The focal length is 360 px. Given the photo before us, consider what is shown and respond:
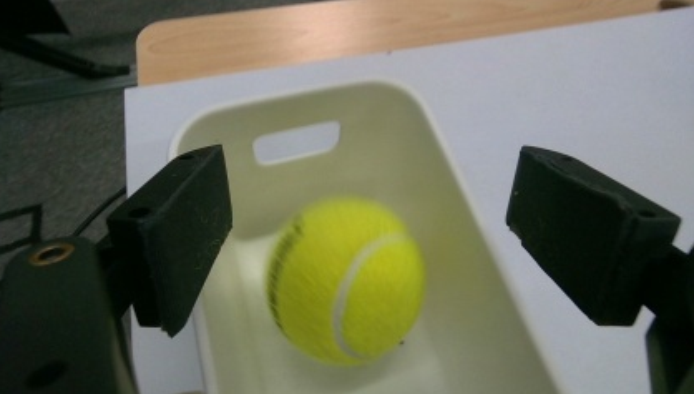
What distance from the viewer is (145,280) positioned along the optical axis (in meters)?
0.07

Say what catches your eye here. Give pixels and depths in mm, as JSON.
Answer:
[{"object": "tennis ball", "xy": [344, 280], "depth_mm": 141}]

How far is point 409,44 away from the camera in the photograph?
1.109 ft

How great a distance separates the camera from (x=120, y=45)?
1271 mm

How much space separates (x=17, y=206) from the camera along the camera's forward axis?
0.96m

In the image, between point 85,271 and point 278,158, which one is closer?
point 85,271

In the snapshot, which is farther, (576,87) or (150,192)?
(576,87)

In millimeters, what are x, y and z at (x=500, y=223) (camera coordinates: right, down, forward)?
(99, 17, 232)

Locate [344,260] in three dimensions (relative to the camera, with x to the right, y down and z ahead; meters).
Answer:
(-0.001, 0.025, 0.142)

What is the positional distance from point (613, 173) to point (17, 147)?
1.40 meters

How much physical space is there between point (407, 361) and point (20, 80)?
1503mm

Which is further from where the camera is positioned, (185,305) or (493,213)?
(493,213)

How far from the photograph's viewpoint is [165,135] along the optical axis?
0.25 metres

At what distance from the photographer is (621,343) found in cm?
20.2

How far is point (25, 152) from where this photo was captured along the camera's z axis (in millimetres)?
1035

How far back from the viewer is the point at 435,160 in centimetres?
14.1

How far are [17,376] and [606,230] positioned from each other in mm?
98

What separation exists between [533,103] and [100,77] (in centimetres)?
133.7
